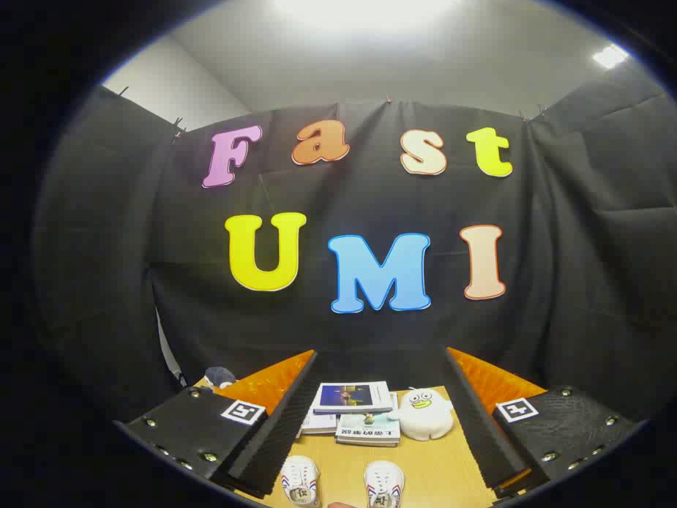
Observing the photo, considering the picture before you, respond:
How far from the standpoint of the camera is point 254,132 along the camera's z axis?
3.321 ft

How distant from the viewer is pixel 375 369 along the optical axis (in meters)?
0.813

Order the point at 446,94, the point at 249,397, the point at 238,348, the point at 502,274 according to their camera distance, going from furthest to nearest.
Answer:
the point at 446,94 > the point at 238,348 > the point at 502,274 > the point at 249,397

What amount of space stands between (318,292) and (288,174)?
56.4 centimetres

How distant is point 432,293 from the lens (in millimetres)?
813

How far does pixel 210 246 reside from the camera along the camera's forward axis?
0.965m

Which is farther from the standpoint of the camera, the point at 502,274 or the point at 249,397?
the point at 502,274

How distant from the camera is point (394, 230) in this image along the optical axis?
85.7 centimetres

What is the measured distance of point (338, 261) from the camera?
34.42 inches

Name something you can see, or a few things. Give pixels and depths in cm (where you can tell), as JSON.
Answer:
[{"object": "wooden table", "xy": [438, 477]}, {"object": "white plush duck", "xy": [425, 413], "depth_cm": 43.9}]

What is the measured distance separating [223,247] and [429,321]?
90.0 cm

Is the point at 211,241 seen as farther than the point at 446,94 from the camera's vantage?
No

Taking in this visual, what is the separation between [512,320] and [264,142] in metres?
1.424

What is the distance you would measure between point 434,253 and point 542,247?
468mm

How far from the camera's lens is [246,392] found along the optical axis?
0.090m

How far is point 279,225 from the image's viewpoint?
0.926m

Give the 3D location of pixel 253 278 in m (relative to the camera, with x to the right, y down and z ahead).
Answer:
(-0.344, 0.108, 0.919)

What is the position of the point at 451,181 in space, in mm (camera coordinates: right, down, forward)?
(437, -341, 843)
